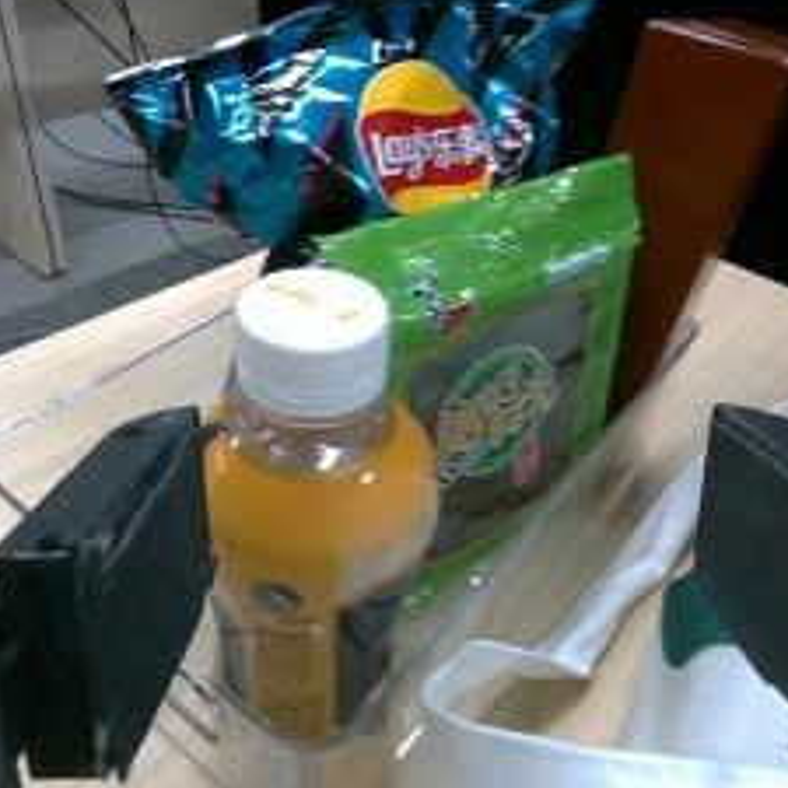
Operator: Would you mind estimating how wide the white cap is? Give it in metres.
Robot: about 0.029 meters
